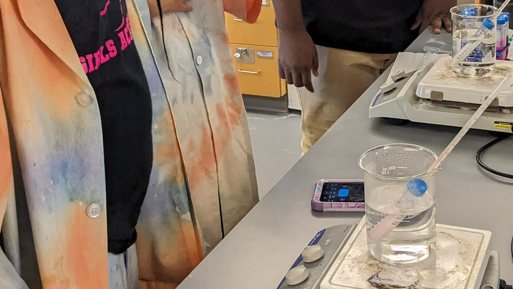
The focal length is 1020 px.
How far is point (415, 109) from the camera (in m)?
1.591
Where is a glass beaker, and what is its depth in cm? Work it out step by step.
Pixel: (399, 202)
Edges: (395, 144), (403, 264)
Apparent size = √((403 − 395)² + (264 − 144)²) = 120 px
Real size ≈ 13.6 cm
Distance = focal length × real size ÷ apparent size = 1020 × 13.6 ÷ 120 = 115.6 cm
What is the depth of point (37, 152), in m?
1.032
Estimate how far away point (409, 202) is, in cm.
114.9
